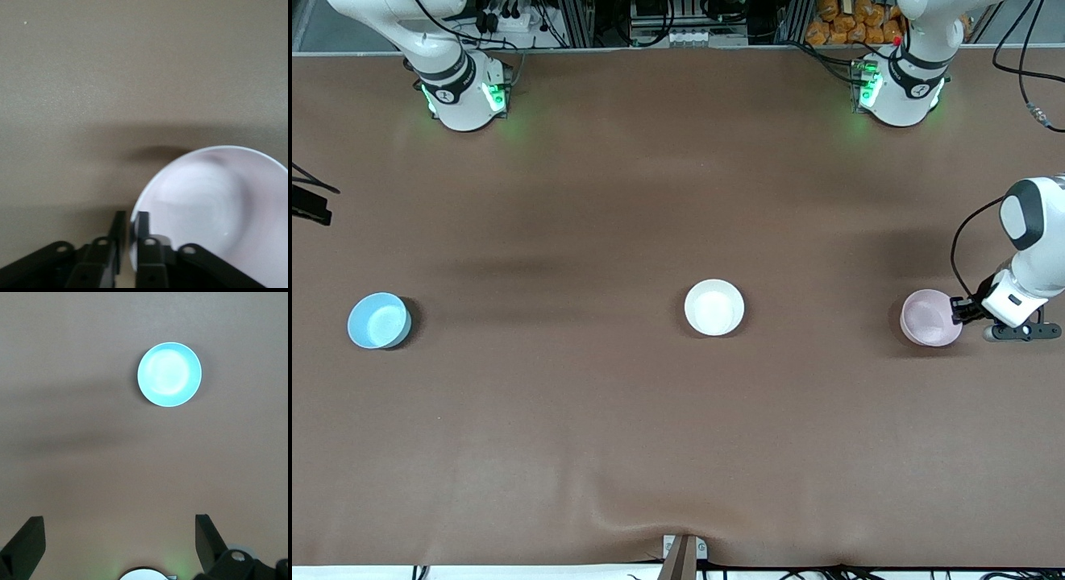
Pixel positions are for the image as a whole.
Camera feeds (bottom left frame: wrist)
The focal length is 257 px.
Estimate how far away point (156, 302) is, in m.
0.473
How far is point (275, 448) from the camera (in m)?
0.569
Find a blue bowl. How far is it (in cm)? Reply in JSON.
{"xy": [169, 373], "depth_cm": 51.0}
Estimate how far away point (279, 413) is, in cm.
54.4
